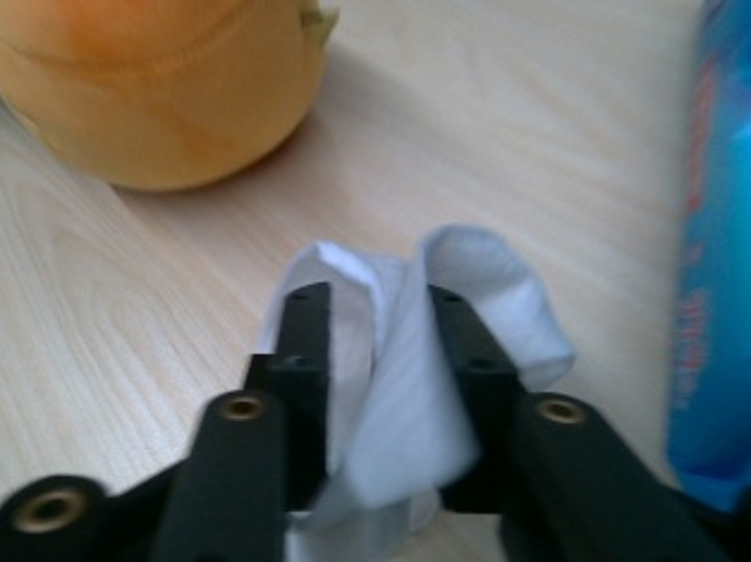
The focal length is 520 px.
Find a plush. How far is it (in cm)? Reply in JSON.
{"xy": [161, 89], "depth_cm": 15.3}
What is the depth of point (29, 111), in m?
0.163
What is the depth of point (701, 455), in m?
0.116
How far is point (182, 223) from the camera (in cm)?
20.8
